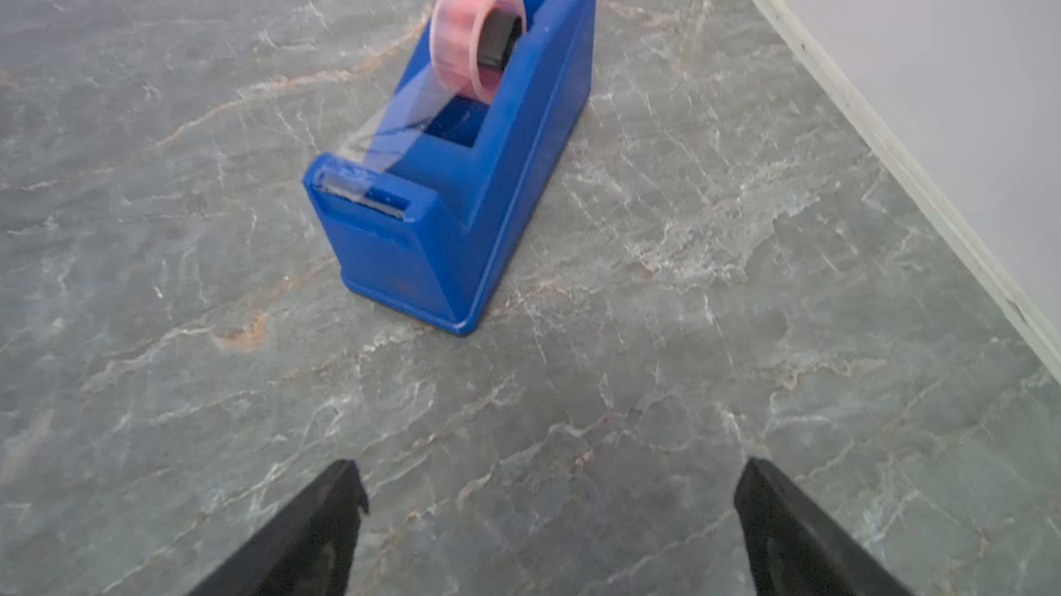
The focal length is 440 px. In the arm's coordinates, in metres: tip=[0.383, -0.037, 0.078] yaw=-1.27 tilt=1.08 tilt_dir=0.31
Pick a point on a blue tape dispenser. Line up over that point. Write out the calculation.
Blue tape dispenser: pixel (458, 181)
Where the gripper would land: (552, 520)
Error right in the picture ≈ -0.033 m
Error up in the picture ≈ 0.093 m
Picture right, in the arm's axes = (cos(yaw), sin(yaw)) = (cos(-1.27), sin(-1.27)) = (0.296, -0.955)
Picture up, in the arm's axes = (-sin(yaw), cos(yaw)) = (0.955, 0.296)
Move = error right · picture right + error up · picture up = -0.033 · (0.296, -0.955) + 0.093 · (0.955, 0.296) = (0.079, 0.059) m
Target = tip + move = (0.383, -0.037) + (0.079, 0.059) = (0.462, 0.022) m
Length of the move = √(0.079² + 0.059²) = 0.099 m
Lined up to begin with (within 0.02 m)? 0.099 ≥ 0.02, so no
